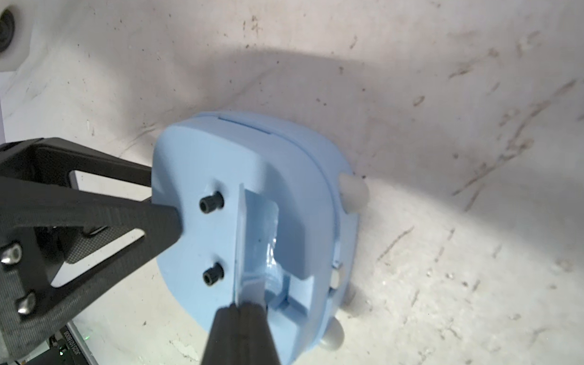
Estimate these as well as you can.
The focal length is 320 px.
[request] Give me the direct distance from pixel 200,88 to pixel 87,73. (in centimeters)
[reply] Approx. 14.8 cm.
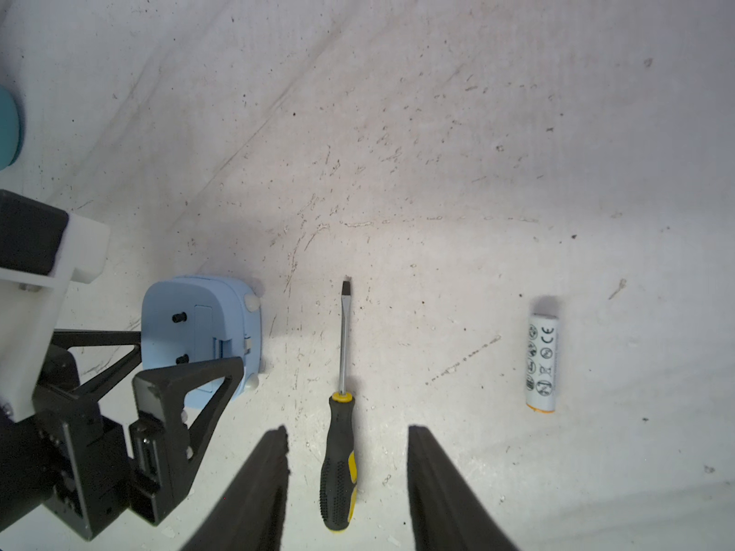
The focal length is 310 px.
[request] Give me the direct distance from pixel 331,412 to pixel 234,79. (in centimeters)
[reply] Approx. 25.0 cm.
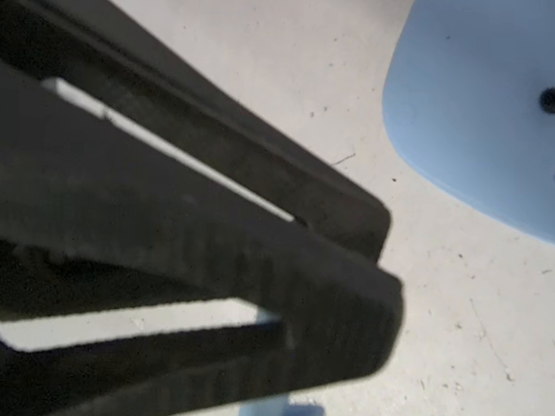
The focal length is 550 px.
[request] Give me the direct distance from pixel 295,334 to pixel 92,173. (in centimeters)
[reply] Approx. 3.5 cm.
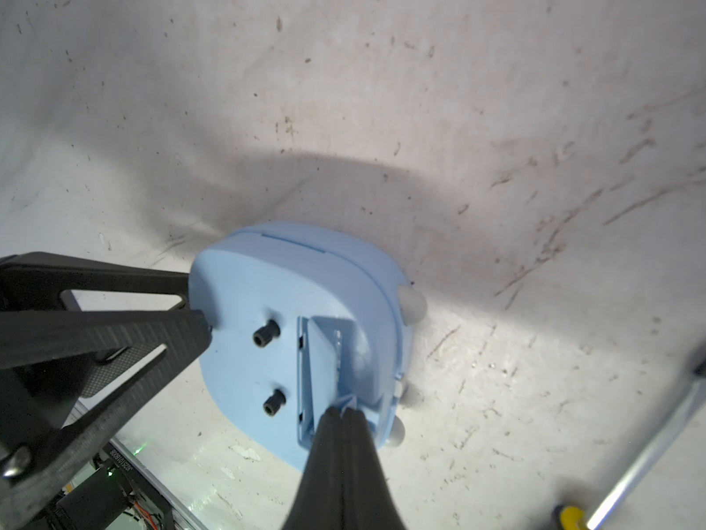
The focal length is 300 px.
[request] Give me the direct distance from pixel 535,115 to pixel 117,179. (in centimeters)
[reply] Approx. 23.6 cm.
